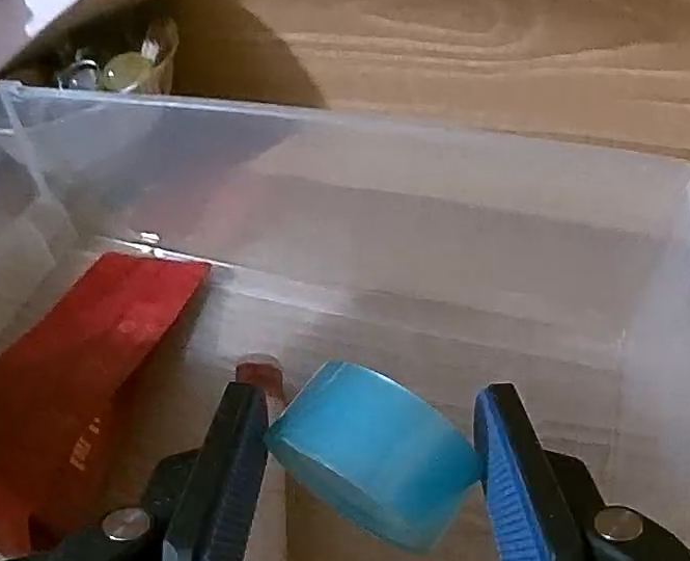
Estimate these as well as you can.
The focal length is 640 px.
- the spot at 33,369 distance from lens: 19.7 cm
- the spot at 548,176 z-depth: 17.3 cm
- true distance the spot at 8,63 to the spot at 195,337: 16.1 cm
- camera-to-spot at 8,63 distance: 25.8 cm
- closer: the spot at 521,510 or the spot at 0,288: The spot at 521,510
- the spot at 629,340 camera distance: 20.2 cm
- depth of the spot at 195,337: 22.7 cm
